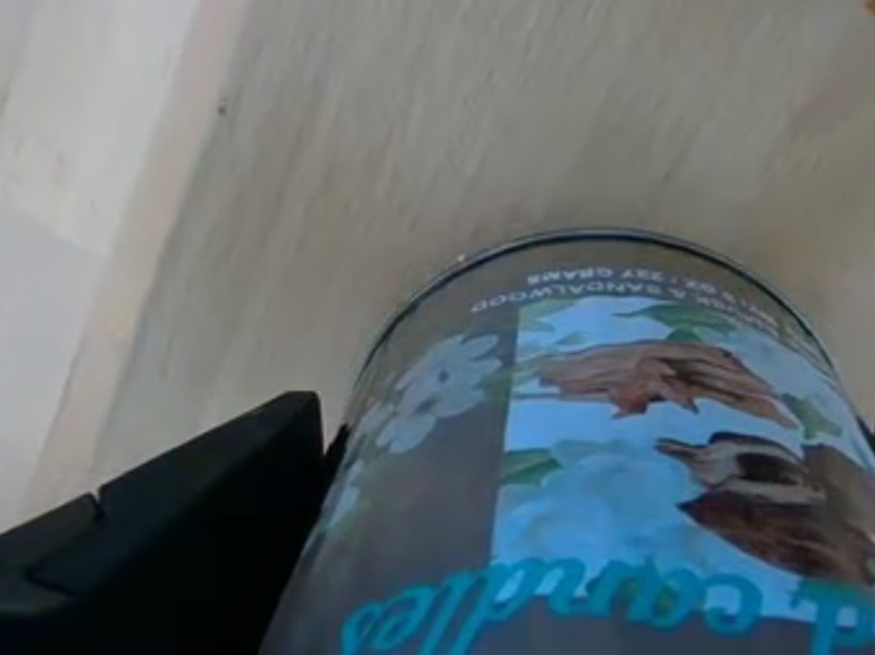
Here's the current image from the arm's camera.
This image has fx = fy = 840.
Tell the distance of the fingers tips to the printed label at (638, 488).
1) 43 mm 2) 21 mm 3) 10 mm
1) 43 mm
